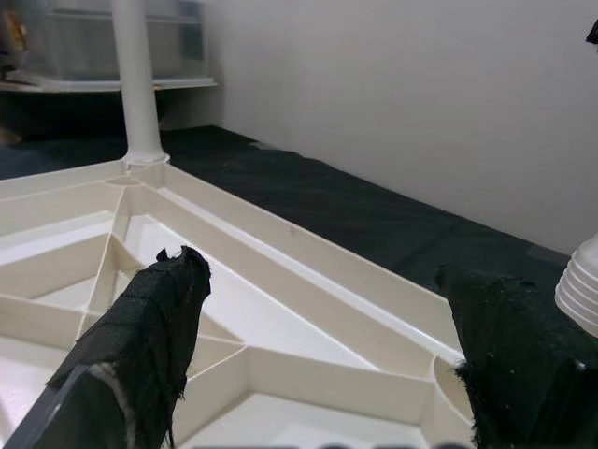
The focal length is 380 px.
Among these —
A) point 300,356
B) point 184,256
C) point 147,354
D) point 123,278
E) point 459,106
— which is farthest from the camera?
point 459,106

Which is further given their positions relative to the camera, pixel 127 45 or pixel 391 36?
pixel 391 36

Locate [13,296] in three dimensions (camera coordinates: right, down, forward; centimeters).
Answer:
(-18.0, 4.6, 23.4)

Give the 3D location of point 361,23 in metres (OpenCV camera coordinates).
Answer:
(0.080, -0.271, 0.517)

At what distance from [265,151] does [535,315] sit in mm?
599

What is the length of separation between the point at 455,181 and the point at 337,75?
0.762ft

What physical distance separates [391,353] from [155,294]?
0.658 feet

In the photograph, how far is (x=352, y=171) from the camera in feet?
1.95

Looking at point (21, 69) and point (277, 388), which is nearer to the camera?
point (277, 388)

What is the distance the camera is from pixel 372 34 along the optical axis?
51.1 centimetres

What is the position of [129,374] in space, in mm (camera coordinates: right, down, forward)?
(-27, 24, 60)

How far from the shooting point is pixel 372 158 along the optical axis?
1.854 feet

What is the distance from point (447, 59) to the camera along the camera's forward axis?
462 mm

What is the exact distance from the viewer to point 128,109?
16.88 inches

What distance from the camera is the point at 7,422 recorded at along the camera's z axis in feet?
0.63

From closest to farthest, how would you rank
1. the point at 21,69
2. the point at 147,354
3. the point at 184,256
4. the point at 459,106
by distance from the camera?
the point at 147,354 < the point at 184,256 < the point at 459,106 < the point at 21,69

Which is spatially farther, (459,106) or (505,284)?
(459,106)

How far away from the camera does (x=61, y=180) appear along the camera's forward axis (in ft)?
1.30

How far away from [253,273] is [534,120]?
355mm

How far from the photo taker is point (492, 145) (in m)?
0.46

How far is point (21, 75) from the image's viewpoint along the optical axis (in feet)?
1.99

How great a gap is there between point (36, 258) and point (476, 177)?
1.533 ft

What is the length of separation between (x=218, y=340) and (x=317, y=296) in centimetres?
8.0
